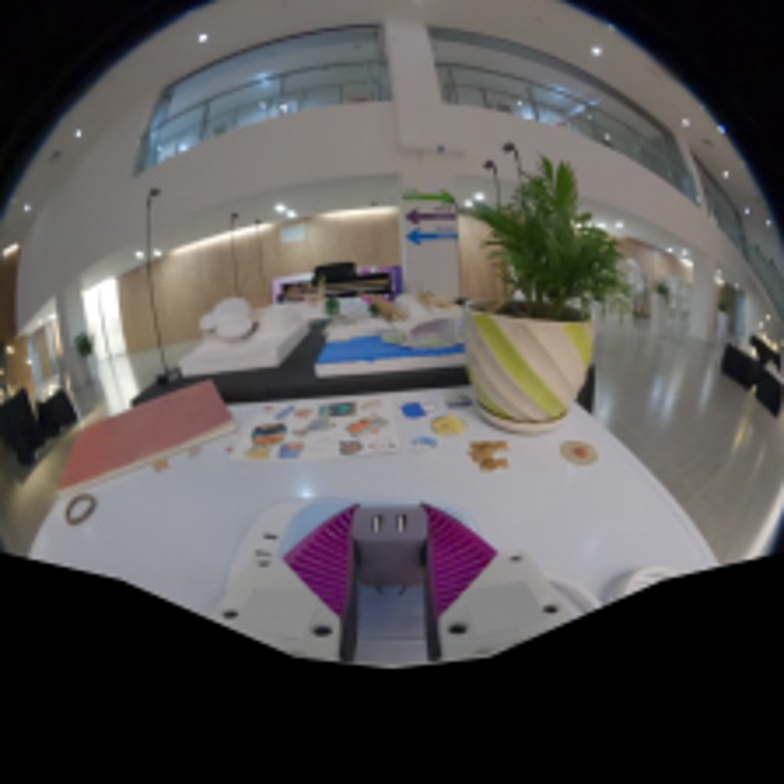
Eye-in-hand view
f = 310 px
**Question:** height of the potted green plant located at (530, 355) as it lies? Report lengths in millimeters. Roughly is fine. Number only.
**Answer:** 344

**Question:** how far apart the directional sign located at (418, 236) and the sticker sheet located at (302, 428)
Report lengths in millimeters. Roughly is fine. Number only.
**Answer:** 3383

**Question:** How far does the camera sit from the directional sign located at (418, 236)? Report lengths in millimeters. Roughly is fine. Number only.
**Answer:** 3224

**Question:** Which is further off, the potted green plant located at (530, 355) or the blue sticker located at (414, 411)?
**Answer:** blue sticker

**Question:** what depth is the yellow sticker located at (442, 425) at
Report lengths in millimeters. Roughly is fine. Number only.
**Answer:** 411

